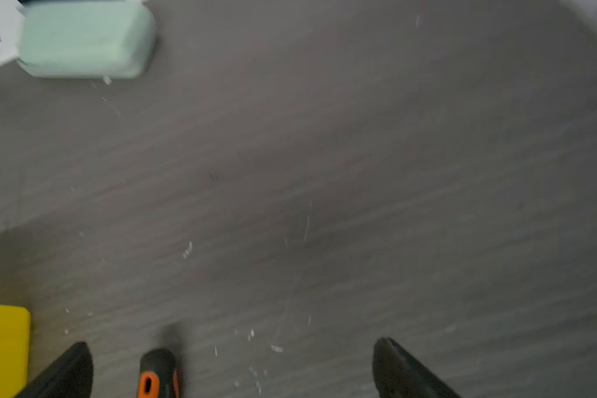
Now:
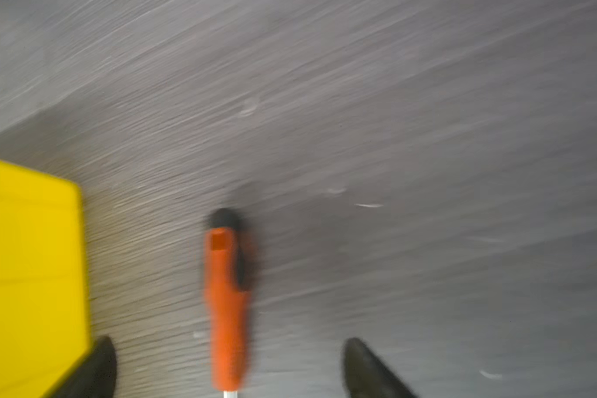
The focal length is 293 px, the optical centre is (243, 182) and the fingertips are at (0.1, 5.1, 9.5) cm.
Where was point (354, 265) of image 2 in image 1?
out of view
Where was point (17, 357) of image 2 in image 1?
out of view
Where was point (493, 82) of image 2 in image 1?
[368, 251]
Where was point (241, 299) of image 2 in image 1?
out of view
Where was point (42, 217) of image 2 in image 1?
out of view
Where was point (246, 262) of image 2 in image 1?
out of view
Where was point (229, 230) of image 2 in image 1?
[158, 376]
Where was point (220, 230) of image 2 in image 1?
[152, 375]
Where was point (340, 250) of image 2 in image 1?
[254, 390]
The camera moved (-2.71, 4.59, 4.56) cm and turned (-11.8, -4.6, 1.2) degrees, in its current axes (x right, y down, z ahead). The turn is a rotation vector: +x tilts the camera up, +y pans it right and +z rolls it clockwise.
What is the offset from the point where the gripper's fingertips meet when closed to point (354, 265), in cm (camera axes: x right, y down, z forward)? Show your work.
In image 1: out of view, so can't triangulate
Estimated depth ≈ 14.9 cm
Right of the camera ≈ 5.7 cm
Down from the camera ≈ 3.9 cm
Offset = (right, down, depth) - fingertips = (5.7, 3.9, 14.9) - (0.1, 5.1, 9.5) = (5.6, -1.2, 5.4) cm
Between the fingers? no
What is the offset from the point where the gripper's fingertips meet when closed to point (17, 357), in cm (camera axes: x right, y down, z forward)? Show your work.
In image 1: out of view, so can't triangulate
Estimated depth ≈ 14.7 cm
Right of the camera ≈ -11.4 cm
Down from the camera ≈ 8.2 cm
Offset = (right, down, depth) - fingertips = (-11.4, 8.2, 14.7) - (0.1, 5.1, 9.5) = (-11.5, 3.1, 5.2) cm
Between the fingers? no
